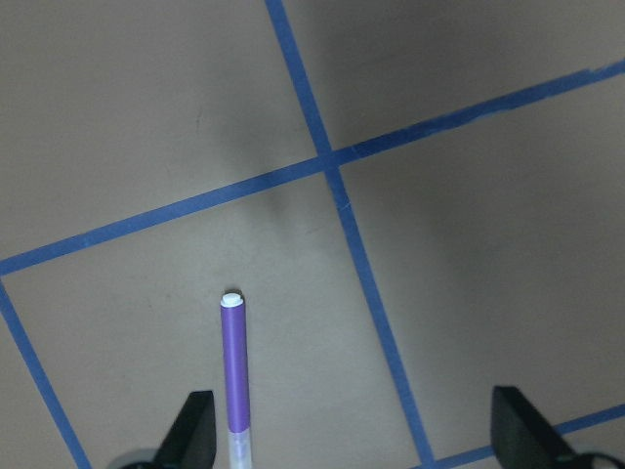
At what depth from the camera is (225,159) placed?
29.2cm

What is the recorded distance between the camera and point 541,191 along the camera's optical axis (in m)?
0.297

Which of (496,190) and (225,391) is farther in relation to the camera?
(225,391)

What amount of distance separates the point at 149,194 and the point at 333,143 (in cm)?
12.4

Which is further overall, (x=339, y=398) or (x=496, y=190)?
(x=339, y=398)

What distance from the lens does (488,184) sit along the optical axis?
29.6 centimetres

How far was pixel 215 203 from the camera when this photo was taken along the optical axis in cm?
29.7

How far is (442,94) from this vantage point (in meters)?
0.285

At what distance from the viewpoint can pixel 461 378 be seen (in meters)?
0.322

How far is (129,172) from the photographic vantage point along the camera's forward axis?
293mm

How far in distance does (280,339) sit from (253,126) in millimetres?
145

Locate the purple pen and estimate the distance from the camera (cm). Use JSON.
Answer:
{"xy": [231, 377], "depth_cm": 30.9}

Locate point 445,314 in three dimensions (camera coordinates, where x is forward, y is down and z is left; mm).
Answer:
(313, 54, -90)

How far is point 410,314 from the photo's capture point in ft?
1.026

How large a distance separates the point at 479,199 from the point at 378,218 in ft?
0.222

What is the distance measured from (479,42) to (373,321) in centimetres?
19.2

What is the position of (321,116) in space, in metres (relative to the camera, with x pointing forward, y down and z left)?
(0.288, -0.076, -0.004)
